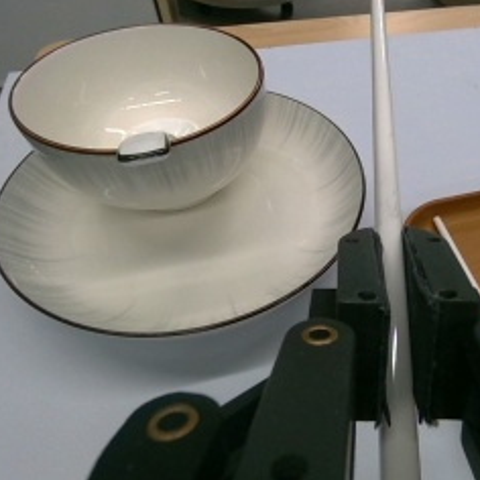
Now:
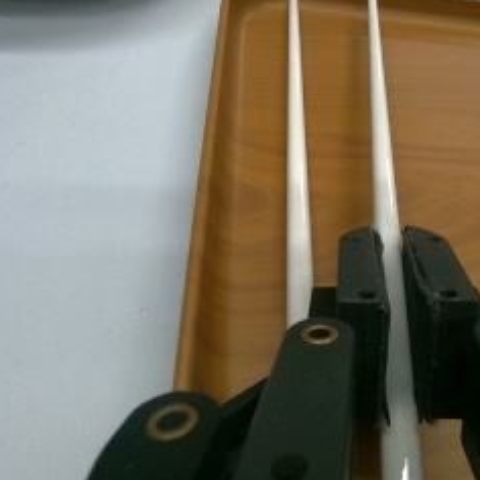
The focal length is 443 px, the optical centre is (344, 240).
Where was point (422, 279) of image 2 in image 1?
on the gripper
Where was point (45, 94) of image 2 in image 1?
hidden
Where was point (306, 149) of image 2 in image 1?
out of view
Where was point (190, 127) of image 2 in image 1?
hidden
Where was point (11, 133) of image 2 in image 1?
hidden
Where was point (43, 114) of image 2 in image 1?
hidden
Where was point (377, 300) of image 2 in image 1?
on the gripper
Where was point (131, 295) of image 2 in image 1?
out of view
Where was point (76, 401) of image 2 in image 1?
out of view
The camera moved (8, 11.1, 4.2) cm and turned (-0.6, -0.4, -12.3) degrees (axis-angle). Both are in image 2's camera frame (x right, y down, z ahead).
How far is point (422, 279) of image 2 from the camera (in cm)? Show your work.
In image 1: it moves with the camera, so can't triangulate
Depth ~ 8.3 cm
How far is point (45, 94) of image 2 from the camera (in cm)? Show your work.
In image 1: hidden, so can't triangulate
Depth ~ 14.6 cm
